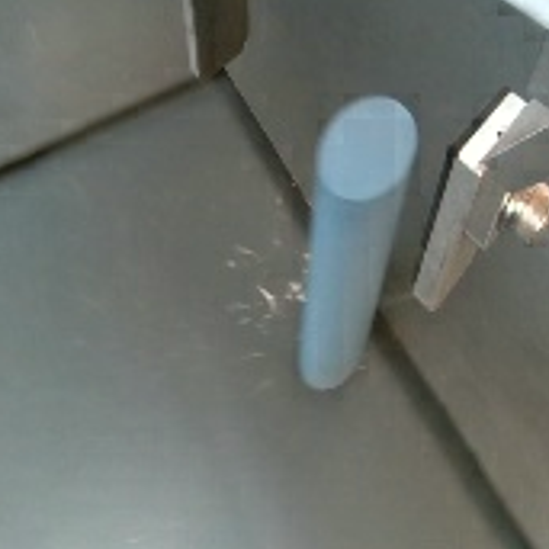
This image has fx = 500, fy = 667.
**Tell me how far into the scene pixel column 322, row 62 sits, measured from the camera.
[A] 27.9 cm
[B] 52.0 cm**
[A] 27.9 cm

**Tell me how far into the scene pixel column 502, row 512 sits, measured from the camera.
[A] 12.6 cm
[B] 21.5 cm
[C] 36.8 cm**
[B] 21.5 cm

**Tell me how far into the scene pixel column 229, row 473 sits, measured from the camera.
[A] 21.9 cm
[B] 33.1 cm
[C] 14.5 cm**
[A] 21.9 cm

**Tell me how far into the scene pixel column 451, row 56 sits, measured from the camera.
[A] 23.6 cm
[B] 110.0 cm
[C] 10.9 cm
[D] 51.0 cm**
[A] 23.6 cm

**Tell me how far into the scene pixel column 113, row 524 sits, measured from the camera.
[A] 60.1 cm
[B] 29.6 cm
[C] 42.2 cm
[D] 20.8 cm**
[D] 20.8 cm

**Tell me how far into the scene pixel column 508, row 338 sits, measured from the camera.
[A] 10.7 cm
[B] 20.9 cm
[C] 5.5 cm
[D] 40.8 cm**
[B] 20.9 cm

